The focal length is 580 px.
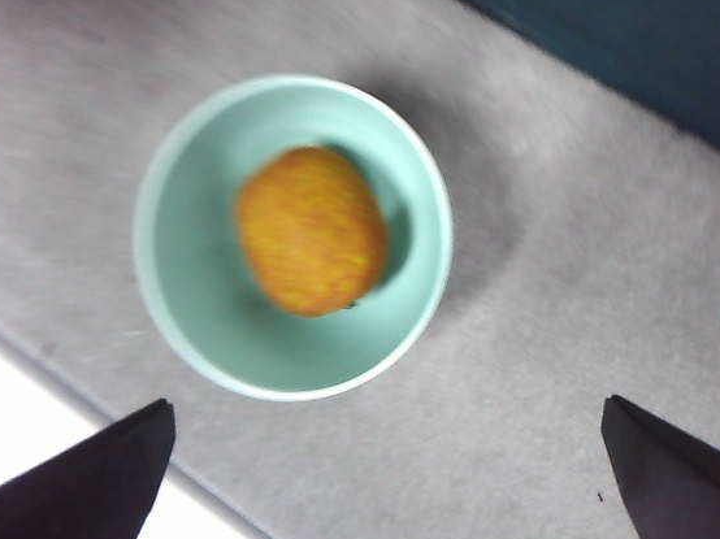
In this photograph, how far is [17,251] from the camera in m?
0.31

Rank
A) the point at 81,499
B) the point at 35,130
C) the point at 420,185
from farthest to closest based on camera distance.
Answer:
1. the point at 35,130
2. the point at 420,185
3. the point at 81,499

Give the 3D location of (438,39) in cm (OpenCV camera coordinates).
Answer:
(3.5, -10.3, 26.2)

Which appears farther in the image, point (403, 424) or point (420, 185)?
point (403, 424)

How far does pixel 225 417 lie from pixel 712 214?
236 millimetres

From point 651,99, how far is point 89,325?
0.28 m

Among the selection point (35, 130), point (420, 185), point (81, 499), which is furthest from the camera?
point (35, 130)

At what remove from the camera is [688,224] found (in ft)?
0.78

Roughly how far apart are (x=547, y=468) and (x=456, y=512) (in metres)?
0.04

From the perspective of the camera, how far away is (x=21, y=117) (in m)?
0.31

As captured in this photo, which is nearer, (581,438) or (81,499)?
(81,499)

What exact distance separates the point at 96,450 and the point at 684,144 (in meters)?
0.24

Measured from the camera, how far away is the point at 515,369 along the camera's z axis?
0.26 meters

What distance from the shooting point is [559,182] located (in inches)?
9.84

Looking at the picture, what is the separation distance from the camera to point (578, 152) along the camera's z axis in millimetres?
248

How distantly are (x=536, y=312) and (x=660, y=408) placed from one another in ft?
0.21

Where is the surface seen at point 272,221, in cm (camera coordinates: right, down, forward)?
(-3.5, -1.9, 23.5)

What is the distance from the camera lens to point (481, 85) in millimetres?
258

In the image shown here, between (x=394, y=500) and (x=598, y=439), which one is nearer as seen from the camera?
(x=598, y=439)

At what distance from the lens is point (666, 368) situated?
24.1 centimetres

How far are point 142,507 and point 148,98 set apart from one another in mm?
231

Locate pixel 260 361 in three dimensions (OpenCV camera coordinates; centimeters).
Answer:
(-4.0, 3.7, 23.8)

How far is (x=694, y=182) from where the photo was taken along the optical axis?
0.24 m
